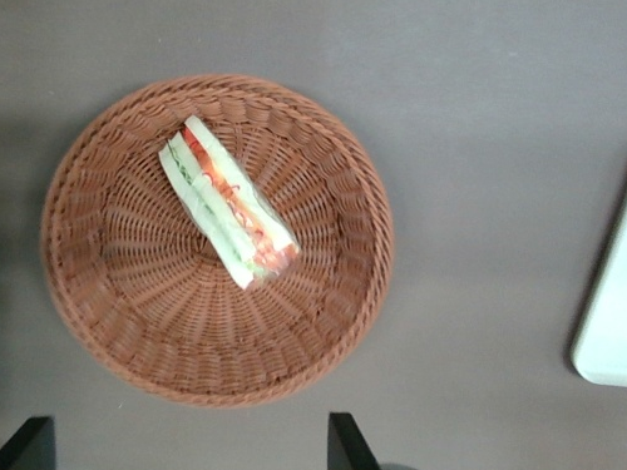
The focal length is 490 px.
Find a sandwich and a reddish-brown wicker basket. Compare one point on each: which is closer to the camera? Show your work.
Sandwich: pixel (228, 202), depth ≈ 35.2 cm
Reddish-brown wicker basket: pixel (80, 291), depth ≈ 43.3 cm
Depths: 35.2 < 43.3
Answer: sandwich
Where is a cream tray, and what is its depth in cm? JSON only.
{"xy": [623, 291], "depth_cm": 49.2}
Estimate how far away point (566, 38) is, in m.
0.422
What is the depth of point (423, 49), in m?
0.420
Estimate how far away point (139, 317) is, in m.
0.469
